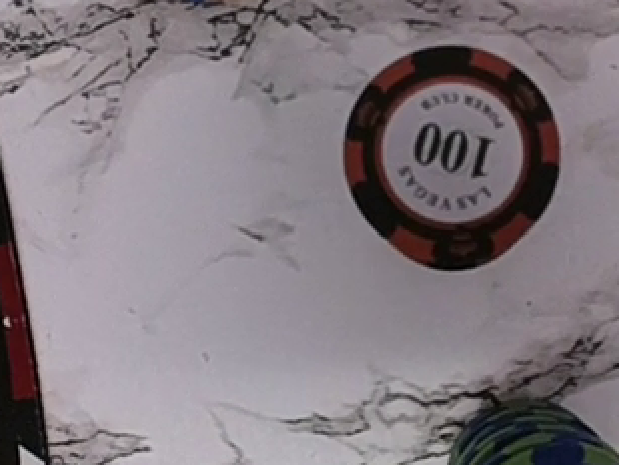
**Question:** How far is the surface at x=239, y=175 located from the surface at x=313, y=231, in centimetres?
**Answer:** 2.4 centimeters

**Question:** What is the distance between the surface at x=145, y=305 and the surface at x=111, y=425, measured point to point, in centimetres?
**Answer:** 3.6 centimeters

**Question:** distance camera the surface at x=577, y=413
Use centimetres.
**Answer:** 16.3 centimeters

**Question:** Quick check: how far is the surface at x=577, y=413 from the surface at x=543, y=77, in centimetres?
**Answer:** 8.7 centimeters

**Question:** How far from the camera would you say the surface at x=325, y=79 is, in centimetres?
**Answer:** 17.4 centimeters

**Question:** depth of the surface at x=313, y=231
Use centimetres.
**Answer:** 17.4 centimeters

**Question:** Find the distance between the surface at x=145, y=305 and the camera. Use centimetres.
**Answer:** 18.2 centimeters

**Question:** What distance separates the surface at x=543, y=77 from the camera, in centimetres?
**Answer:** 16.5 centimeters

